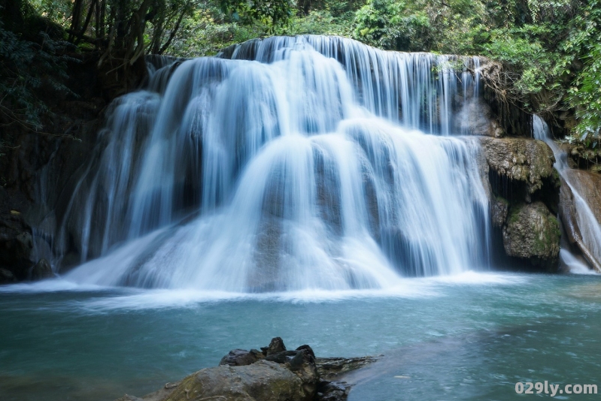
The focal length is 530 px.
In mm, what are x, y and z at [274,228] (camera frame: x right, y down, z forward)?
(-457, 490, 9273)

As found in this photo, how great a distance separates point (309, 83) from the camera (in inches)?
527

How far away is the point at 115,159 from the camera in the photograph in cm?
1153

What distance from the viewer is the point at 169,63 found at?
550 inches

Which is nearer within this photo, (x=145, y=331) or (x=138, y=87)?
(x=145, y=331)

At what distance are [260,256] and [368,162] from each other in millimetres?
3522

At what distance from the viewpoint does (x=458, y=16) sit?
1895 centimetres

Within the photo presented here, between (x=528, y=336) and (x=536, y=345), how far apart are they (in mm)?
371

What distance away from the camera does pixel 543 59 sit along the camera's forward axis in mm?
15015

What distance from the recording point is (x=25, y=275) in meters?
9.85

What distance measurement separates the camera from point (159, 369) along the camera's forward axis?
4.56 metres

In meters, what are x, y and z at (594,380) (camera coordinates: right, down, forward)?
(2.33, 1.43, 4.23)

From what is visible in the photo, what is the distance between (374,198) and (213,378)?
25.7 ft

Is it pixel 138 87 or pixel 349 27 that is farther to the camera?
pixel 349 27

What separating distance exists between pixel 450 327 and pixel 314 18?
1589cm

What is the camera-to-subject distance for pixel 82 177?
11411mm

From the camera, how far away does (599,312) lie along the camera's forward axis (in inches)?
271

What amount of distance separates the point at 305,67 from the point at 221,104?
108 inches

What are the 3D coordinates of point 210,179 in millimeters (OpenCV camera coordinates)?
(-1856, -444, 11077)

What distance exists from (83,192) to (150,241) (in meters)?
2.27

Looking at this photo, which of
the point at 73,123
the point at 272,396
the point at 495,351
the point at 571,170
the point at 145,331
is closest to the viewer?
the point at 272,396

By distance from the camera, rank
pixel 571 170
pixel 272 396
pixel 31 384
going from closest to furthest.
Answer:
pixel 272 396, pixel 31 384, pixel 571 170
